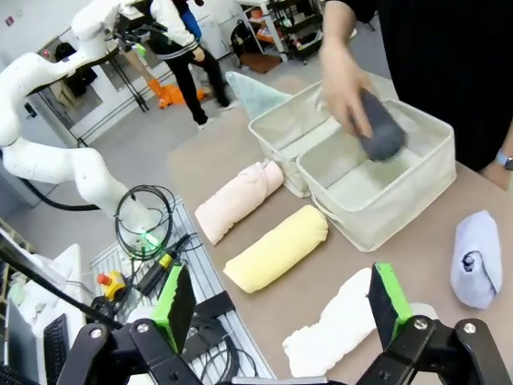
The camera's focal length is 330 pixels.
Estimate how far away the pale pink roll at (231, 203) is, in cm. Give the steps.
Actual size: about 24.2 cm
Endpoints: (203, 229), (275, 164)
Size in the image = sqrt((275 - 203)^2 + (229 - 164)^2) = 97 px
Distance = focal length * actual size / size in the image = 330 * 24.2 / 97 = 82.3 cm
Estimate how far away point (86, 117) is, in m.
3.916
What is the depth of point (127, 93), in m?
4.091
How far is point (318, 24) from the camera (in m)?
3.274
